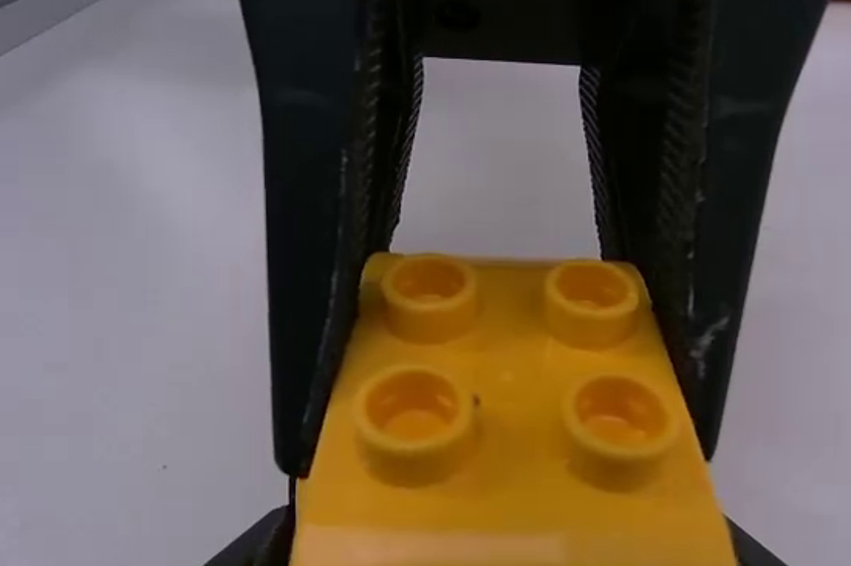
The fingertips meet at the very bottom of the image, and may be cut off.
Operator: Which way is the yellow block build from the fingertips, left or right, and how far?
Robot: 0.1 centimeters to the right
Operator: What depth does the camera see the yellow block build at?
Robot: ~4.7 centimeters
